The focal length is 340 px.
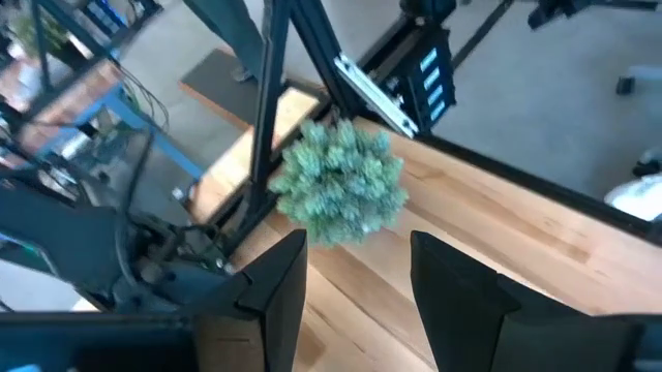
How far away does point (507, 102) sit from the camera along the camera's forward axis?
4.435ft

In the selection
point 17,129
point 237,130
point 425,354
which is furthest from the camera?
point 237,130

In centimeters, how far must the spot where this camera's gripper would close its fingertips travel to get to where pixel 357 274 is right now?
30.0

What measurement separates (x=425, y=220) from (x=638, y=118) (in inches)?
47.17

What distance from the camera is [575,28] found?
1424mm

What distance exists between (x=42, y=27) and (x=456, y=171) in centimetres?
133.7

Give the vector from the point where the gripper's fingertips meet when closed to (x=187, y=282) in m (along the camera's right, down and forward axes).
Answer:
(-0.141, 0.065, 0.191)

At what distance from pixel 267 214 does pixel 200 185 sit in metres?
0.157

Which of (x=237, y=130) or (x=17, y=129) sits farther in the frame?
(x=237, y=130)

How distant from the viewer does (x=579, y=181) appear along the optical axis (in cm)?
108.4

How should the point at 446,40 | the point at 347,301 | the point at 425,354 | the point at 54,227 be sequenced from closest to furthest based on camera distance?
the point at 54,227 < the point at 425,354 < the point at 347,301 < the point at 446,40

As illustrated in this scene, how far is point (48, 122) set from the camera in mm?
1073

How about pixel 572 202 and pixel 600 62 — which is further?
pixel 600 62

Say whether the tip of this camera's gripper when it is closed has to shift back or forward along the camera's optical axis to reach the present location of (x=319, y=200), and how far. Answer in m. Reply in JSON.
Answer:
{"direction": "forward", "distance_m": 0.217}

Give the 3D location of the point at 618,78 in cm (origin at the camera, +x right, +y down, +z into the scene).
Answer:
(105.0, -41.1, 122.3)

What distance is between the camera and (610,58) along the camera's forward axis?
1.280 m

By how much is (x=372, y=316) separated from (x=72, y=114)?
47.35 inches

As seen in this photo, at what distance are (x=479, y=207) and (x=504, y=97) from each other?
119.0cm

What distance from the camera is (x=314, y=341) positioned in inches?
14.72

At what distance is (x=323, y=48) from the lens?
426 millimetres

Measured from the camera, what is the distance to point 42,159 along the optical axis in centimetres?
112.3

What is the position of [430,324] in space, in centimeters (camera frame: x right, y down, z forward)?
(2.6, 3.6, 8.8)

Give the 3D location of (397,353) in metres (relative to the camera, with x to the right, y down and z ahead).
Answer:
(0.065, 0.166, 0.337)

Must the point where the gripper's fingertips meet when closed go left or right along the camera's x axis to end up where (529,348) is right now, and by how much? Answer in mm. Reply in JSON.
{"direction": "right", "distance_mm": 21}

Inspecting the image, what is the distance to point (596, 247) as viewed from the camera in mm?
321

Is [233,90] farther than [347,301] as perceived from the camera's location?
Yes

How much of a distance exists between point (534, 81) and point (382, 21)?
2.999ft
